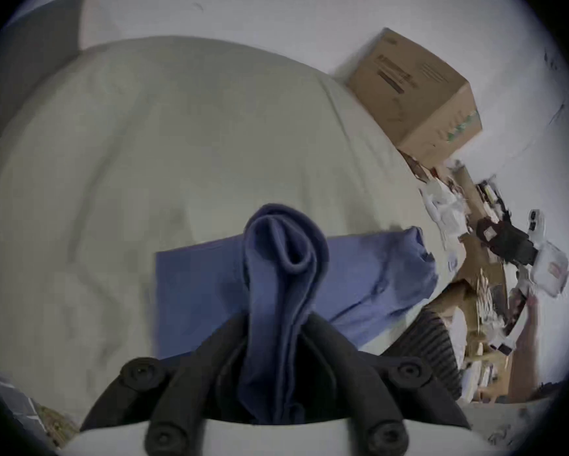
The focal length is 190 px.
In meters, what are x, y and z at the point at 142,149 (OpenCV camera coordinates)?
(-0.192, -0.105, 0.188)

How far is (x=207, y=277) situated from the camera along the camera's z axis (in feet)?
0.538

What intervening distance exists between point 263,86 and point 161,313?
0.523 meters

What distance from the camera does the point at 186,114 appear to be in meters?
0.245

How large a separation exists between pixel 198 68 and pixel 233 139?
0.998ft

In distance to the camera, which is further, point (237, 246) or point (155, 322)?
point (237, 246)

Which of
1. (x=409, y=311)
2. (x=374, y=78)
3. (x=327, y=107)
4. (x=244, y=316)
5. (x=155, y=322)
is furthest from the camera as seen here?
(x=374, y=78)

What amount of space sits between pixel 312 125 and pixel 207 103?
0.799ft

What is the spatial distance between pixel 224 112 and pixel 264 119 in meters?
0.081

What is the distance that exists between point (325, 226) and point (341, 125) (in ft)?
1.220

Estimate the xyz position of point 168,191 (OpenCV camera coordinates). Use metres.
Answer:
(-0.135, -0.042, 0.188)

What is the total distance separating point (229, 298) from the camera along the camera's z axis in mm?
163

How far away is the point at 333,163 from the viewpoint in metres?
0.358

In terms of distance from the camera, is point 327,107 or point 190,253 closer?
point 190,253

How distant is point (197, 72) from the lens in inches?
12.32

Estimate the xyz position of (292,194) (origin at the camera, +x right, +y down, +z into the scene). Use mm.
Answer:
(12, -50, 271)

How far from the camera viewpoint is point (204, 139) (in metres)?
0.240

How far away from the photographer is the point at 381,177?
0.447 m

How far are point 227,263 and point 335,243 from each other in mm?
155

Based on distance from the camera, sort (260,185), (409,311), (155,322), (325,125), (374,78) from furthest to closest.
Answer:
(374,78) → (325,125) → (409,311) → (260,185) → (155,322)

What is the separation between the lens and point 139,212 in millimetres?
163

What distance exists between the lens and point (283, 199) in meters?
0.258

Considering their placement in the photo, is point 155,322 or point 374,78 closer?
point 155,322
